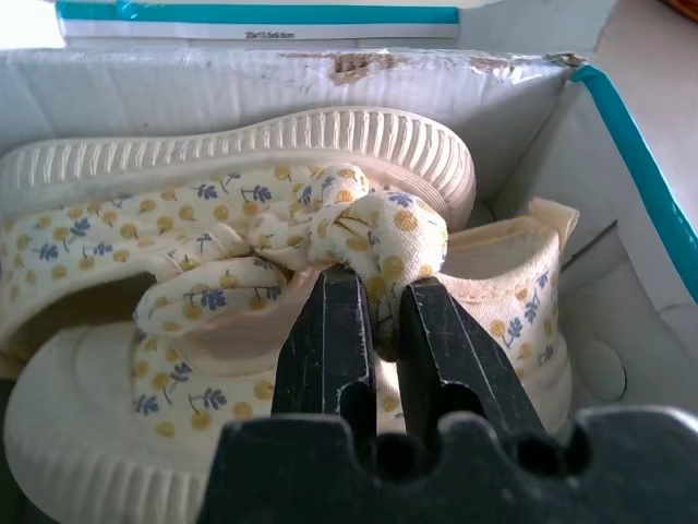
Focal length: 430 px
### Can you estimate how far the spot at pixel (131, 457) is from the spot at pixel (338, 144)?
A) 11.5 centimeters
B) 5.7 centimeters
A

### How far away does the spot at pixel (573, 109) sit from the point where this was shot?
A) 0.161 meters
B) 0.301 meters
A

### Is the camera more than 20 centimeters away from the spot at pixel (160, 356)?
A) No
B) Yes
A

